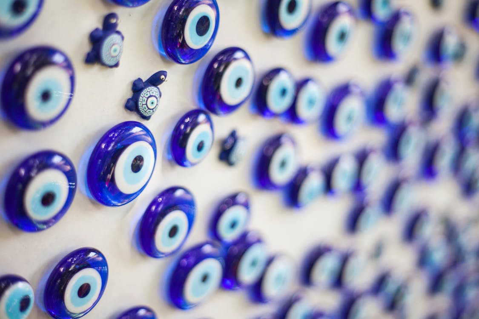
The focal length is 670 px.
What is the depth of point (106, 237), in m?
0.412
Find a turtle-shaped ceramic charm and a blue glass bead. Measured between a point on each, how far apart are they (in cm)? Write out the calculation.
Turtle-shaped ceramic charm: pixel (106, 43), depth ≈ 36.6 cm
Blue glass bead: pixel (121, 164), depth ≈ 38.4 cm
Gap across the image ≈ 6.6 cm
Depth gap = 38.4 − 36.6 = 1.8 cm
Total distance = √(gap across the image² + depth gap²) = √(6.6² + 1.8²) = 6.8 cm
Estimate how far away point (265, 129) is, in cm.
49.3
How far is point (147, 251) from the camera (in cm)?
42.9
